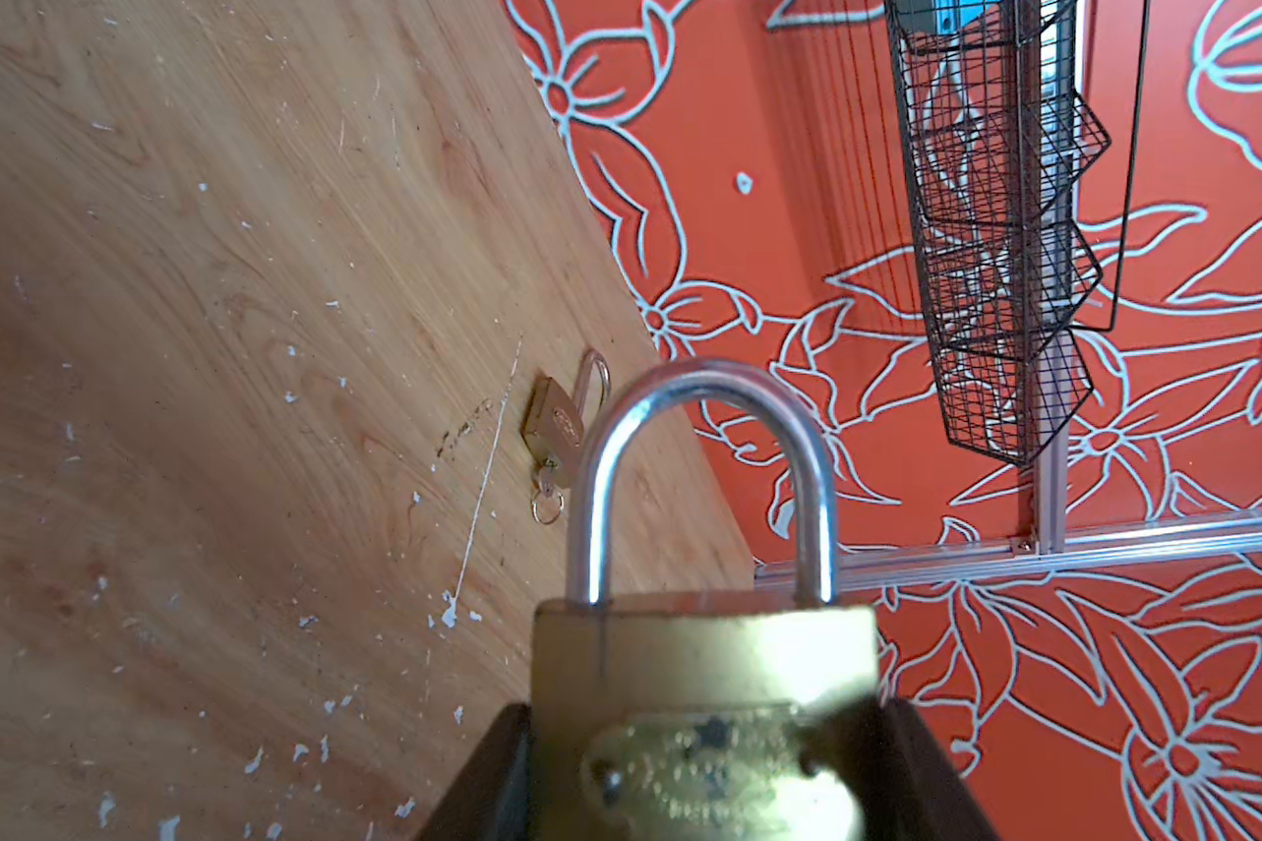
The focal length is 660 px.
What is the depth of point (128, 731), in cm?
19.3
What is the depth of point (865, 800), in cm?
8.5
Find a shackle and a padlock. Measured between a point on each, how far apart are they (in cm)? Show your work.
Shackle: pixel (686, 380), depth: about 9.9 cm
Padlock: pixel (705, 839), depth: about 8.1 cm
Difference across the image: about 5.2 cm
Depth difference = 9.9 - 8.1 = 1.8 cm
Straight-line distance = sqrt(difference across the image^2 + depth difference^2) = sqrt(5.2^2 + 1.8^2) = 5.5 cm
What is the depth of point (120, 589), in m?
0.197
